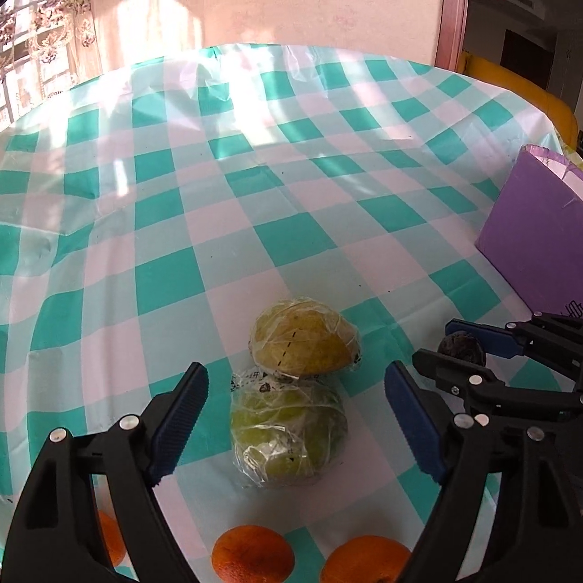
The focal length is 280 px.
Guess the length of the plastic-wrapped green-yellow round fruit @ (299, 337). (in millimeters) Roughly is fine. Tell me briefly.
Answer:
Somewhere around 56 mm.
Which of the two, the purple box or the dark wrinkled round fruit @ (459, 345), is further from the camera? Answer in a sentence.
Answer:
I'd go with the purple box.
What is the depth value of the plastic-wrapped green-yellow round fruit @ (299, 337) (millimeters)? Roughly is fine. Tell me briefly.
Answer:
125 mm or so.
Please estimate how far the dark wrinkled round fruit @ (459, 345) lies from the plastic-wrapped green-yellow round fruit @ (299, 337). (in millimeters) Roughly is fine. Tell me briefly.
Answer:
Somewhere around 100 mm.
